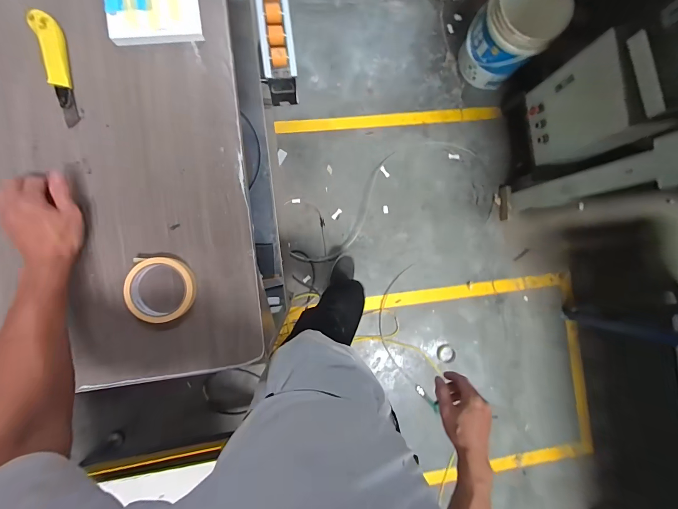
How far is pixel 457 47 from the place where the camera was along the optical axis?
149.0 centimetres

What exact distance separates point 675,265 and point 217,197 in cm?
220.7

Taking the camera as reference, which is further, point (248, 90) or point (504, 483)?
point (504, 483)

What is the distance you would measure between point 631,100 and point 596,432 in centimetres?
165.9

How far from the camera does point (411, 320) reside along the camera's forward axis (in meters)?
1.443

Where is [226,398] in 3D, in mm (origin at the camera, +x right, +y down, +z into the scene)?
(-509, 648, 1366)

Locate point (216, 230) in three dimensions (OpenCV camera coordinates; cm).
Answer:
(-19.9, -3.9, 49.0)

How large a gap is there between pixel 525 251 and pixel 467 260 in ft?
1.144

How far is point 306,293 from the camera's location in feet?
4.547

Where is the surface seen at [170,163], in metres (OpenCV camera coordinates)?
(-0.271, -0.147, 0.488)

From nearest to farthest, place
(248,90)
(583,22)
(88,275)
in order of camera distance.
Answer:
(88,275), (248,90), (583,22)

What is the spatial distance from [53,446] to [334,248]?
117.1cm

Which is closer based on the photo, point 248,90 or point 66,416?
point 66,416

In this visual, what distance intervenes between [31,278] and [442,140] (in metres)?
1.609

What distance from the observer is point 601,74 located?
1006 millimetres

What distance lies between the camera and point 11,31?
0.455 meters

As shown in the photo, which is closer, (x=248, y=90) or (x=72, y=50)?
(x=72, y=50)

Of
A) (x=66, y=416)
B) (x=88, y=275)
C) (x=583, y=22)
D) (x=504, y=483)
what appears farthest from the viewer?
(x=504, y=483)

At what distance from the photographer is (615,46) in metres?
0.948

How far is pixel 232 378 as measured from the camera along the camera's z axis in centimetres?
137.8

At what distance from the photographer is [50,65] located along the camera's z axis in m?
0.460

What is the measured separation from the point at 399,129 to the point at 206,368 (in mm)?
1318

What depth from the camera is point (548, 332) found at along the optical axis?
4.803 ft
